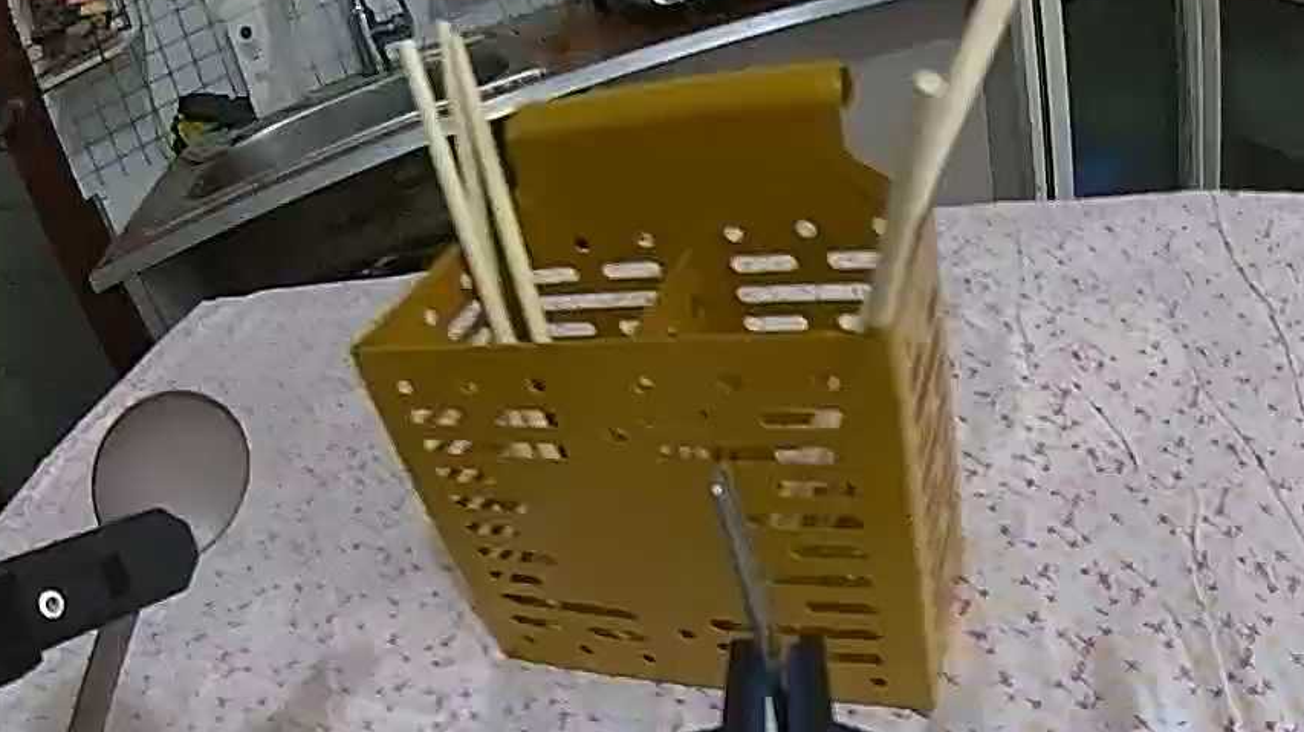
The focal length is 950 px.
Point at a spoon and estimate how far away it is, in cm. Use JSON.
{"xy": [175, 451], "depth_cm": 17.3}
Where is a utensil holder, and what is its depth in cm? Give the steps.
Position in the image: (702, 223)
Opposite edges: (622, 87), (685, 681)
Span in the image = √((685 − 622)² + (681 − 87)²) = 597 px
Actual span ≈ 18.3 cm
Depth = focal length × actual span / span in the image = 950 × 18.3 / 597 = 29.1 cm
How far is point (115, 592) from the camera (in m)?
0.146
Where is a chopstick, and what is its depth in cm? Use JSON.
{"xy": [413, 64], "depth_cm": 28.3}
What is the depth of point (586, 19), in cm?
124.3
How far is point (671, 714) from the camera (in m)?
0.284
